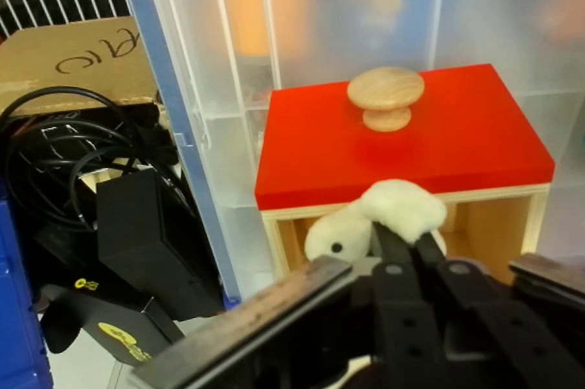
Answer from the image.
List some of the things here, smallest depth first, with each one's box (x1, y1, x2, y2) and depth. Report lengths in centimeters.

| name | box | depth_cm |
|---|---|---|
| orange object | [255, 65, 554, 211] | 20.1 |
| black box | [97, 169, 225, 321] | 41.6 |
| black box | [42, 275, 184, 366] | 52.2 |

